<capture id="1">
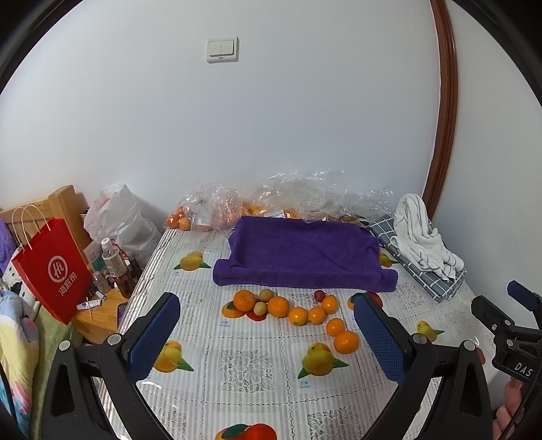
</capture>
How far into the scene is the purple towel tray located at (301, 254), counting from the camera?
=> The purple towel tray located at (301, 254) sits about 50.5 cm away.
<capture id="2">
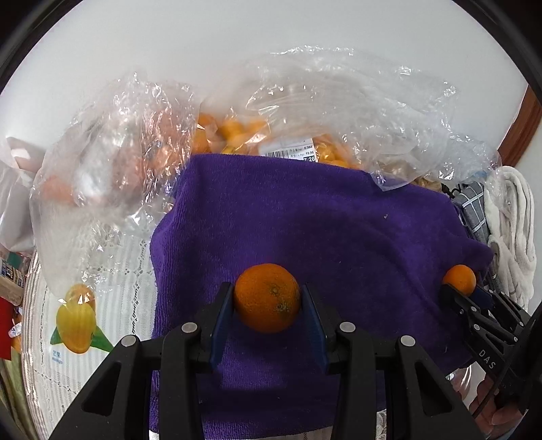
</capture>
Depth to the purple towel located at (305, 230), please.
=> I'd say 18.4 cm.
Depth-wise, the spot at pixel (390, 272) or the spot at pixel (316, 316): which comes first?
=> The spot at pixel (316, 316), I think.
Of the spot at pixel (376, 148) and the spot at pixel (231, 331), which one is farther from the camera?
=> I'd go with the spot at pixel (376, 148).
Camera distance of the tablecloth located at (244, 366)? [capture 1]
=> 27.5 cm from the camera.
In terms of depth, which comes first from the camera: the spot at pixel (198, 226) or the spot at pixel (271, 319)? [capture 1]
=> Pretty sure it's the spot at pixel (271, 319).
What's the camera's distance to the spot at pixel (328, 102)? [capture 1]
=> The spot at pixel (328, 102) sits about 50.7 cm away.
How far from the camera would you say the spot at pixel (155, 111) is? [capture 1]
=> 48.7 cm or so.
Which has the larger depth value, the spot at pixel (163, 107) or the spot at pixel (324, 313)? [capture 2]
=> The more distant is the spot at pixel (163, 107).
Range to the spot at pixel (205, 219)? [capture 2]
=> Looks like 16.0 cm.
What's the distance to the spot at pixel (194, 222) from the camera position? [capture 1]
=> I'd say 54.8 cm.
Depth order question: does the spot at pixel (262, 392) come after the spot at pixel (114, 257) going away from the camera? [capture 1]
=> no
